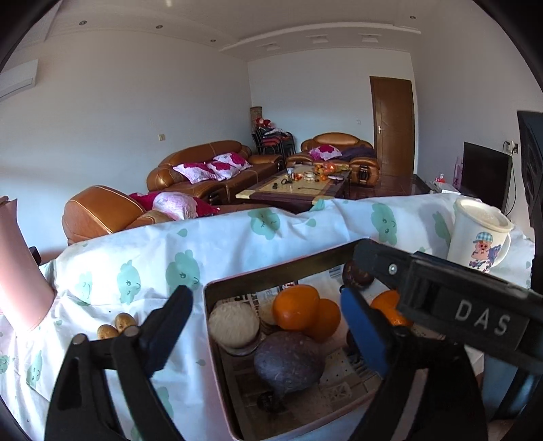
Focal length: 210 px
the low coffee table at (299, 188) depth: 65.5 inches
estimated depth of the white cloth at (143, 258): 9.6 inches
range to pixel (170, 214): 46.1 inches
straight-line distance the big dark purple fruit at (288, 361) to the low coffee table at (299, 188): 64.3 inches
